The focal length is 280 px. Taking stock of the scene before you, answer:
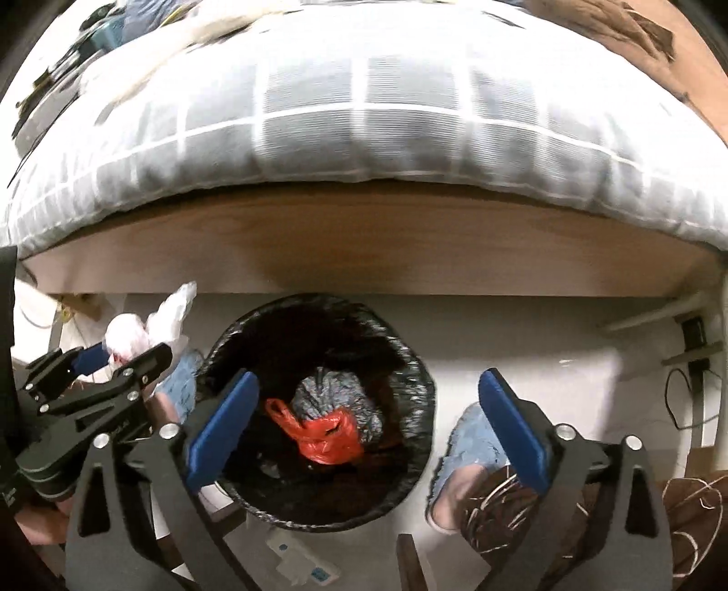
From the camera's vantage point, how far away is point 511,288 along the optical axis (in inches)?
11.81

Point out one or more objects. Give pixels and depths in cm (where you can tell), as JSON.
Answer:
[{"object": "red bag", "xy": [326, 434]}, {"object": "black-lined bin", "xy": [410, 364], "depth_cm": 28.9}]

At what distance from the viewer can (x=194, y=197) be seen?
0.578 feet

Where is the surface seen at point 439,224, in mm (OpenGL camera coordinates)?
(51, 53, -199)

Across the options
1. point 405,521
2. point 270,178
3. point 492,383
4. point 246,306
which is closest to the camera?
point 492,383

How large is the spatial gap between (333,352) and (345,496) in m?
0.21

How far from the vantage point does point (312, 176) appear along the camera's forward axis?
137 mm

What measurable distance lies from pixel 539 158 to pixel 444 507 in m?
0.51

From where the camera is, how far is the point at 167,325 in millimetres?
154

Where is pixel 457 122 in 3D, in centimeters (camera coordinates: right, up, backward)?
(4.1, 8.3, -11.0)

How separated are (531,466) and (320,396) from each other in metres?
0.46

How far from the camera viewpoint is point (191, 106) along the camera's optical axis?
0.10 m

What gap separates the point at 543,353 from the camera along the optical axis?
20.77 inches

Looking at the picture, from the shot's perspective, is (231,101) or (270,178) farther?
(270,178)

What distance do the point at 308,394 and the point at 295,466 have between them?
0.15 meters

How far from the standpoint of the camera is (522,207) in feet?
0.56

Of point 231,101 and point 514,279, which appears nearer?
point 231,101

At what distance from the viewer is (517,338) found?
54.2cm
